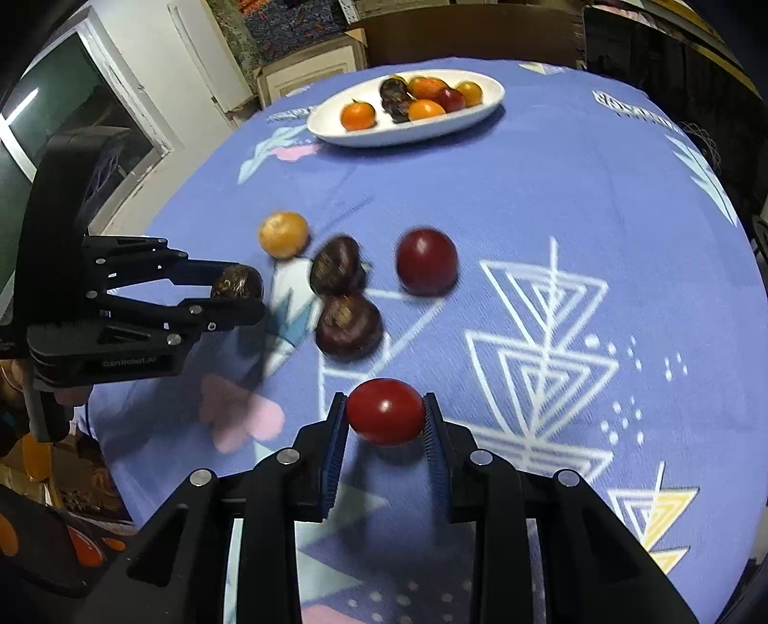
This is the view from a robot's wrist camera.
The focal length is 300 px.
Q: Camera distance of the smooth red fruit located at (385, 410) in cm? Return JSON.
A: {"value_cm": 10}
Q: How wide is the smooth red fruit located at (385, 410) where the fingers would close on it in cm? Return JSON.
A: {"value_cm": 3}
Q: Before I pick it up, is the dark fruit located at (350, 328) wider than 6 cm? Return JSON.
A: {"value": false}
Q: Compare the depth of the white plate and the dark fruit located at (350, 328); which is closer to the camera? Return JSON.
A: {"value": "dark fruit"}
